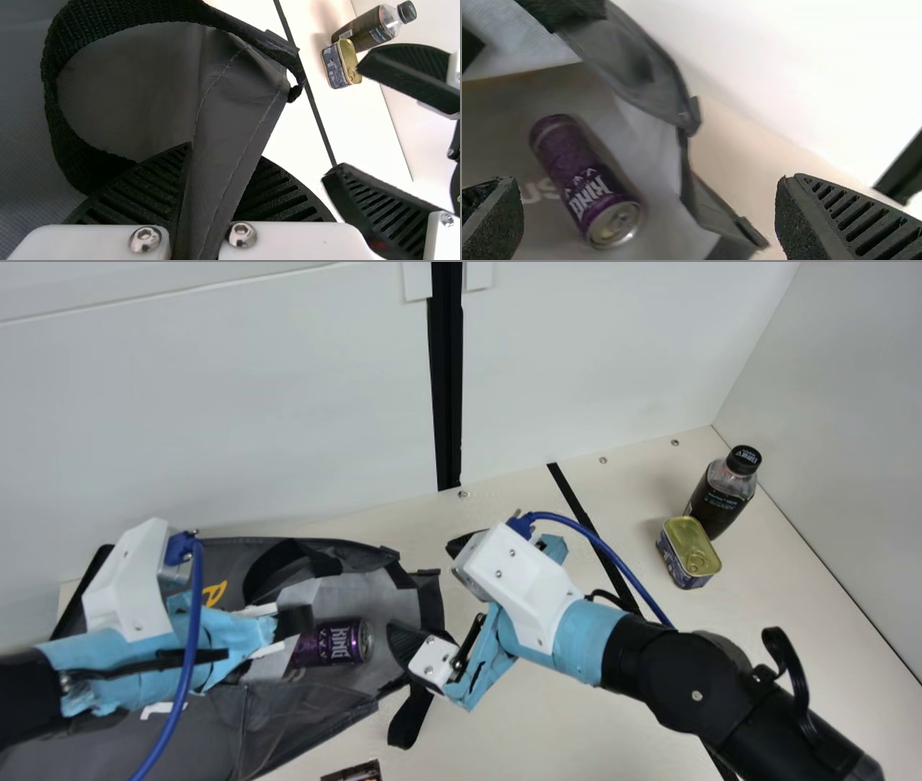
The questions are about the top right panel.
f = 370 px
What's the grasp width for the can at <585, 179> in cm? Format: JSON
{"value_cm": 5.1}
